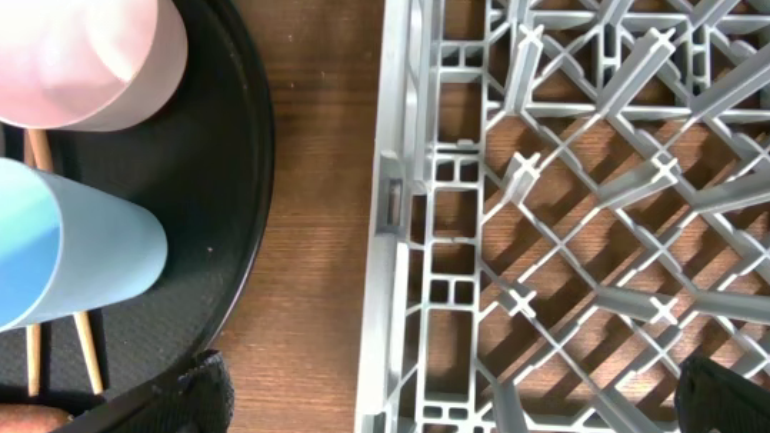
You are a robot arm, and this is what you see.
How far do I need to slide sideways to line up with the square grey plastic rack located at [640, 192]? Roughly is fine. right: 0.08 m
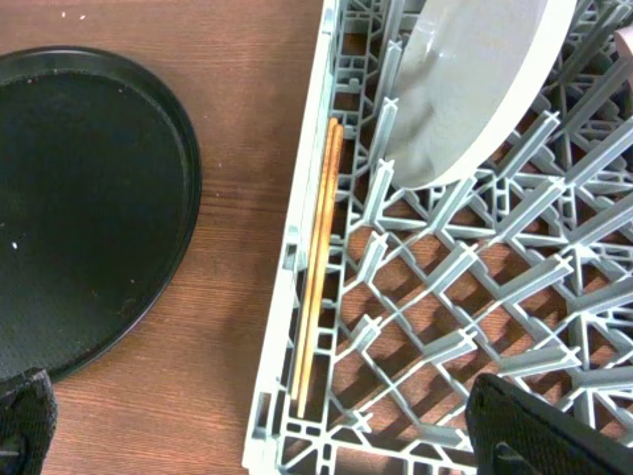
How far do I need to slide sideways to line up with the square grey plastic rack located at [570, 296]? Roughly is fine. right: 0.23 m
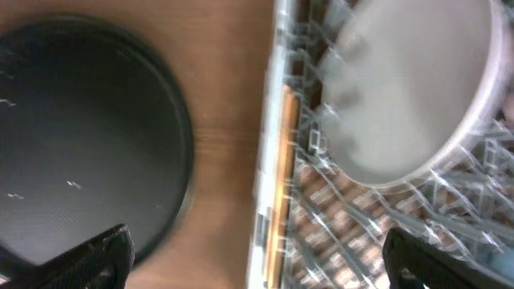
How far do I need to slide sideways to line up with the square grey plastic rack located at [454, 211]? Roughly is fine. right: 0.25 m
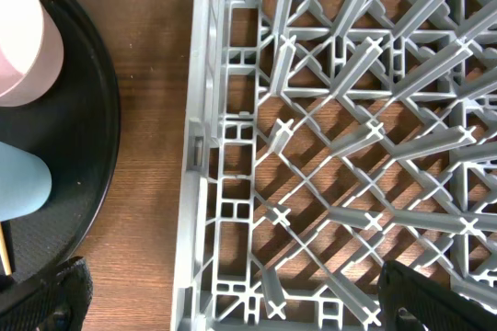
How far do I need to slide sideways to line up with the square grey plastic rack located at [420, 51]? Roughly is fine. right: 0.16 m
